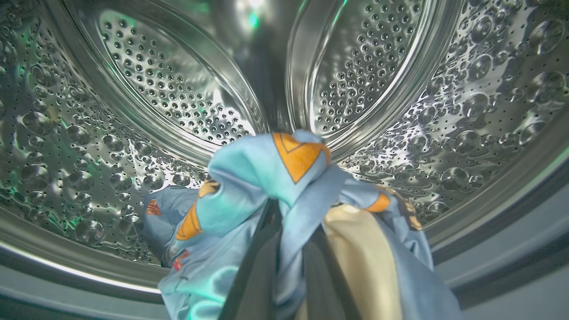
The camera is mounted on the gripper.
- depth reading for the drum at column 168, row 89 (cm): 35.6
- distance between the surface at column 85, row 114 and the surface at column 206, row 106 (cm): 16.6
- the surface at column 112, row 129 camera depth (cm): 31.7
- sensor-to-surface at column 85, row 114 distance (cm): 28.6
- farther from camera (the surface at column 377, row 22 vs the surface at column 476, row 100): surface at column 377, row 22
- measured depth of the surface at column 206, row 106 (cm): 37.7
